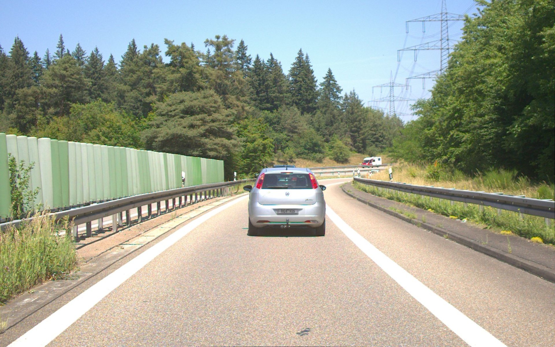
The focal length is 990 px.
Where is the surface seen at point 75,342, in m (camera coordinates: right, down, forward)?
(-1.69, 1.45, 8.35)

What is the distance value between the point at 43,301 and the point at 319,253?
7.18m

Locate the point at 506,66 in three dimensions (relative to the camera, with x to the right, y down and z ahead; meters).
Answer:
(10.39, -4.64, 44.64)

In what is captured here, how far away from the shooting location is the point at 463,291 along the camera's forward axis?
12.1m

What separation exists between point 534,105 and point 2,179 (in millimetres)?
37288

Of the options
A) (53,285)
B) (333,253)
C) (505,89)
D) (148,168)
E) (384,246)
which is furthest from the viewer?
(505,89)

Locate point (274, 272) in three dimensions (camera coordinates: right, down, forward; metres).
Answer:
(-0.02, 1.44, 13.98)

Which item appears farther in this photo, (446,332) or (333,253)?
(333,253)

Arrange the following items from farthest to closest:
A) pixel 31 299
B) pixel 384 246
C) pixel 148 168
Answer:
pixel 148 168, pixel 384 246, pixel 31 299

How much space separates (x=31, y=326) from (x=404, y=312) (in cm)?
376

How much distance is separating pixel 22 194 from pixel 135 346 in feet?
22.7

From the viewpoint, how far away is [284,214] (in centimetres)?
1970

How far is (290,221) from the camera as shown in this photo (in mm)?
19879

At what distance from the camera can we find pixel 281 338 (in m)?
8.72

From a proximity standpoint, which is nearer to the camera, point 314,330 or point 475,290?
point 314,330

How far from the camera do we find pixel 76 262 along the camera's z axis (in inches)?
545

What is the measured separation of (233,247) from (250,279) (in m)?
4.97

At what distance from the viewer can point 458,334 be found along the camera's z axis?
8.91m

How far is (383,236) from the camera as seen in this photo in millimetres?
21290

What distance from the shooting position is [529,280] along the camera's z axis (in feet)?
43.8

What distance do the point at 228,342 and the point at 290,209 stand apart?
37.5 feet

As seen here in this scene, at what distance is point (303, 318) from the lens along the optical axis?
9727mm

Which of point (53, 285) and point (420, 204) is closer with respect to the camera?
point (53, 285)
